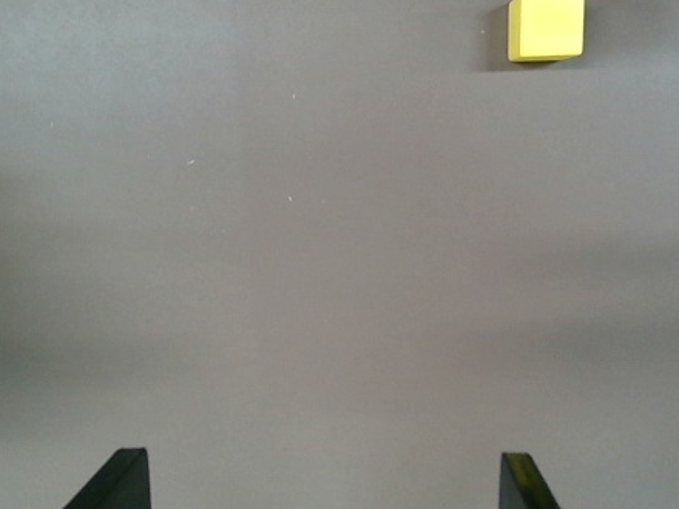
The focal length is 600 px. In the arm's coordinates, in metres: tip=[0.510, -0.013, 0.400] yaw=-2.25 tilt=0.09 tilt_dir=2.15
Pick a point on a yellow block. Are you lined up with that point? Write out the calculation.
Yellow block: at (545, 17)
Spot straight below the gripper: (365, 228)
Gap right in the picture ≈ 0.145 m
Gap up in the picture ≈ 0.175 m
Picture right, in the arm's axes = (cos(yaw), sin(yaw)) = (cos(-2.25), sin(-2.25)) = (-0.628, -0.778)
Picture up, in the arm's axes = (-sin(yaw), cos(yaw)) = (0.778, -0.628)
Move = gap right · picture right + gap up · picture up = 0.145 · (-0.628, -0.778) + 0.175 · (0.778, -0.628) = (0.045, -0.223) m
Goal = tip + move = (0.510, -0.013) + (0.045, -0.223) = (0.555, -0.236) m
Length of the move = √(0.045² + (-0.223)²) = 0.227 m
Lined up (within 0.02 m)? 0.227 ≥ 0.02, so no
